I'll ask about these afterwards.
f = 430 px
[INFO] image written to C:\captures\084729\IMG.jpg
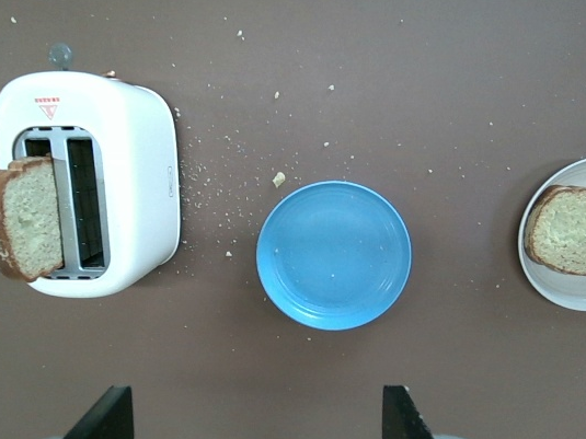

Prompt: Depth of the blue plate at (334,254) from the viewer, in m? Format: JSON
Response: {"value_m": 0.564}

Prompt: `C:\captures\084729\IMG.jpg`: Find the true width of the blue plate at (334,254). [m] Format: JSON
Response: {"value_m": 0.200}

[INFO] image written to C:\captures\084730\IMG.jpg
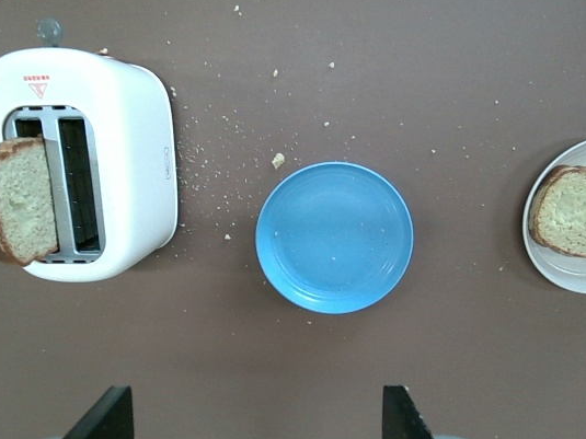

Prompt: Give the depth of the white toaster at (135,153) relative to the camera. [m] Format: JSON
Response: {"value_m": 0.418}

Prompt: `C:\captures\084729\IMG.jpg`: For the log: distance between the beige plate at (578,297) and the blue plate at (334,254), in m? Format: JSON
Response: {"value_m": 0.328}

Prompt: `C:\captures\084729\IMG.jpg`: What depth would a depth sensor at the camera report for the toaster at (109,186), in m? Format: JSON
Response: {"value_m": 0.402}

